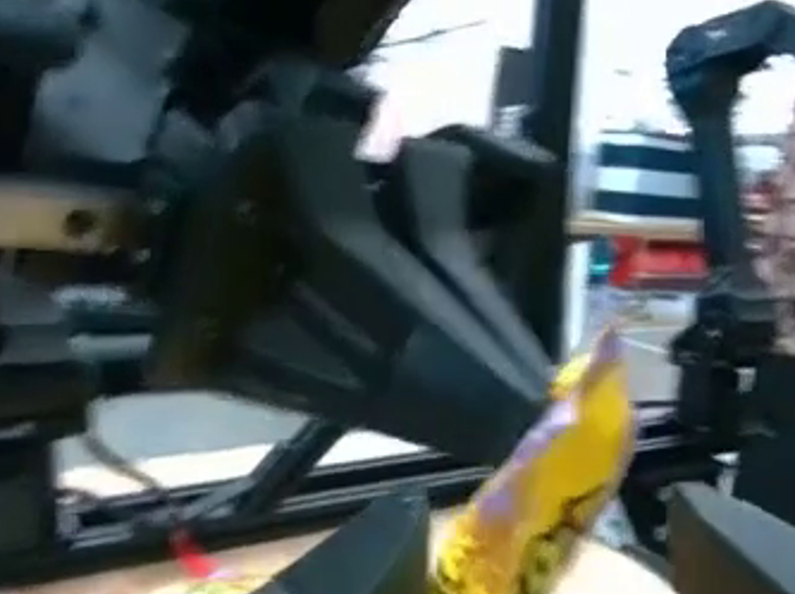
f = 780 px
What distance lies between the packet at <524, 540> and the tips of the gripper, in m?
0.008 m
